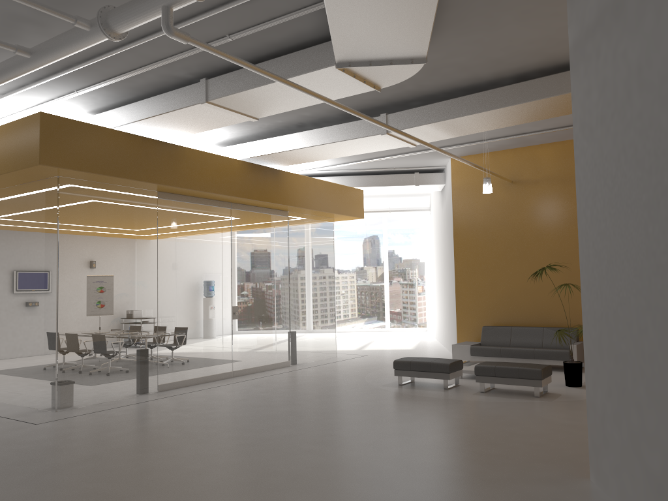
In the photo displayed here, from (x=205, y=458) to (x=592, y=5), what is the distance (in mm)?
5197

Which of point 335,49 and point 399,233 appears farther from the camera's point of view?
point 399,233

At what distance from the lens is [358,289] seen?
21.1 m

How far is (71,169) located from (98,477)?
437 cm

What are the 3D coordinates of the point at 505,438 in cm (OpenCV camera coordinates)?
(181, 198, 609)

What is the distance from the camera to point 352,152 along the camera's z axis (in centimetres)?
1034

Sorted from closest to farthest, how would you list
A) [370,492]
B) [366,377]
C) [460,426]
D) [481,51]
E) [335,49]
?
[370,492], [335,49], [460,426], [481,51], [366,377]

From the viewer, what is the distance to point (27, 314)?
8446 mm

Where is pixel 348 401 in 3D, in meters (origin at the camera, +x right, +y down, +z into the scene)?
(0.21, 2.16, 8.27)

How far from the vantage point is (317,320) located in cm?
1306

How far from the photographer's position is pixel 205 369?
10.2m

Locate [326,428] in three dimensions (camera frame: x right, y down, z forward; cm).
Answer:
(-9, 206, 671)

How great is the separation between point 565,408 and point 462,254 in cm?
569

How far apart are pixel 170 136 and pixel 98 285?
261 cm

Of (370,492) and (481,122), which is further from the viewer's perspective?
(481,122)

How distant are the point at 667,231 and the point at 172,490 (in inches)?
161

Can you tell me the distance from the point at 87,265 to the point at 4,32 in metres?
3.35

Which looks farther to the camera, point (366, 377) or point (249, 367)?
point (249, 367)

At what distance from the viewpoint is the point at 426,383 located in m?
9.67

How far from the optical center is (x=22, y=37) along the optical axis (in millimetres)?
6488

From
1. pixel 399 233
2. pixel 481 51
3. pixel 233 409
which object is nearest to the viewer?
pixel 481 51

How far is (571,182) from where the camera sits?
11595 millimetres

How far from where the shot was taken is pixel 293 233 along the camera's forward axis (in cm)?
1250
